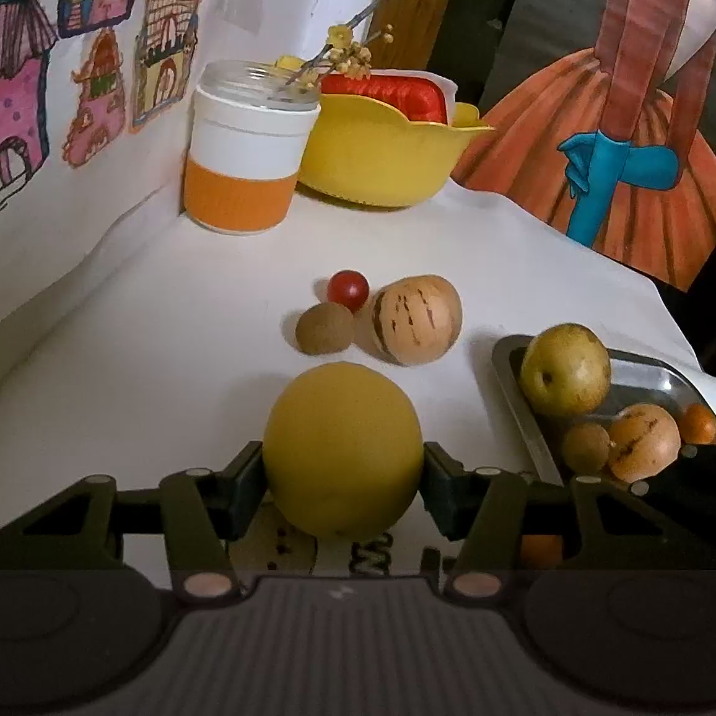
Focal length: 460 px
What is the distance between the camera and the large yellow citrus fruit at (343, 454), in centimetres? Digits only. 12.7
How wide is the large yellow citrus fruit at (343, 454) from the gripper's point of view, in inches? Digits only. 1.9
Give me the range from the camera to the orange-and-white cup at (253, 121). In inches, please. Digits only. 9.7
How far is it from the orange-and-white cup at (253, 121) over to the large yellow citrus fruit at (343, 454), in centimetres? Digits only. 20.8
